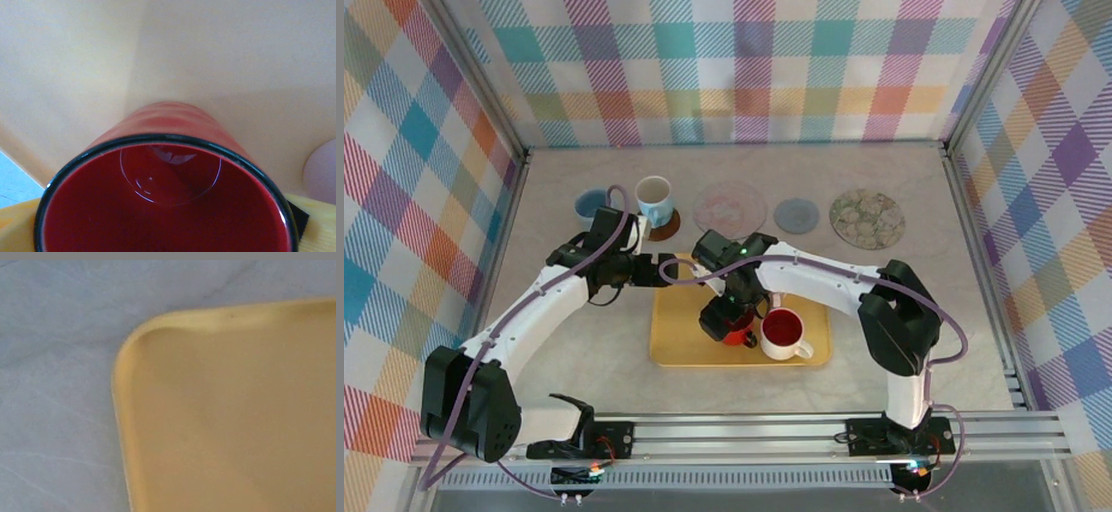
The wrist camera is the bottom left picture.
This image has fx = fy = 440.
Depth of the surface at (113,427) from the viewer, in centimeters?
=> Around 21.0 cm.
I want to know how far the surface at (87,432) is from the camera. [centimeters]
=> Roughly 20.8 cm from the viewpoint.
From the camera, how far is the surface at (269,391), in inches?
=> Somewhere near 8.7 in.
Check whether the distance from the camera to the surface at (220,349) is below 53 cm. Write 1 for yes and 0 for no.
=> 1
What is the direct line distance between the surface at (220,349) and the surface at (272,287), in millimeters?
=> It's about 47 mm.
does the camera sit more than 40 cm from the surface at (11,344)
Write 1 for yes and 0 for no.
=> 0
